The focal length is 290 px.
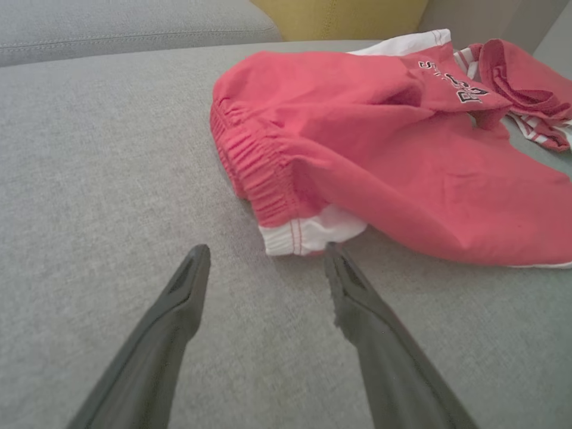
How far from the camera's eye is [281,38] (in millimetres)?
621

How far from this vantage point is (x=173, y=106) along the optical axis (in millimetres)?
223

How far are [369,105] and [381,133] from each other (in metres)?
0.020

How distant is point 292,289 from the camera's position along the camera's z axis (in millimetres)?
145

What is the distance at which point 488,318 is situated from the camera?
0.545 ft

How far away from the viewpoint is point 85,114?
0.652 feet

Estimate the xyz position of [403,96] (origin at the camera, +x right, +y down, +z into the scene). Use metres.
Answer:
(0.076, -0.076, 0.197)

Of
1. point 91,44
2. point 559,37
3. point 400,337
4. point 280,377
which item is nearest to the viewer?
point 400,337

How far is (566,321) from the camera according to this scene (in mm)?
185

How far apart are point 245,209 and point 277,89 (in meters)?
0.076

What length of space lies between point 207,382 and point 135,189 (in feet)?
0.361

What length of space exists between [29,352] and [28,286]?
3.0cm

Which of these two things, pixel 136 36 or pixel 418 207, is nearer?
pixel 418 207

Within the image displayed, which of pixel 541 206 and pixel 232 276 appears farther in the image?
pixel 541 206

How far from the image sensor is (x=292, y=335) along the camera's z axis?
0.131 meters

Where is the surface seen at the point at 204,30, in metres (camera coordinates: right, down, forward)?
(-0.139, -0.317, 0.498)

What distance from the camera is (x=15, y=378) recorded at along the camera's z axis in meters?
0.095

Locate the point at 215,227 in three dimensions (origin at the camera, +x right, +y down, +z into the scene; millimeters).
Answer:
(-38, 7, 156)

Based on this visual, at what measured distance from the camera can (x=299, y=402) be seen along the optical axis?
11.6 centimetres

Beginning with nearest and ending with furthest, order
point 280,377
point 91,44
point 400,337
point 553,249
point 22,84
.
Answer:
1. point 400,337
2. point 280,377
3. point 553,249
4. point 22,84
5. point 91,44

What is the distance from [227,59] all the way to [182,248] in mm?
246

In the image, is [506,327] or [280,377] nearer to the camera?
[280,377]

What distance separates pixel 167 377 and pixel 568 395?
0.217 m
